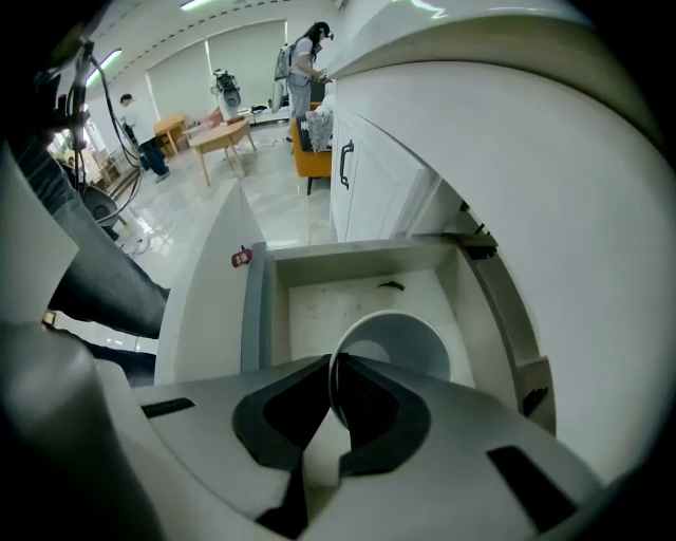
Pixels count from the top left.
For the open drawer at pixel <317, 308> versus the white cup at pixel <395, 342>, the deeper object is the open drawer.
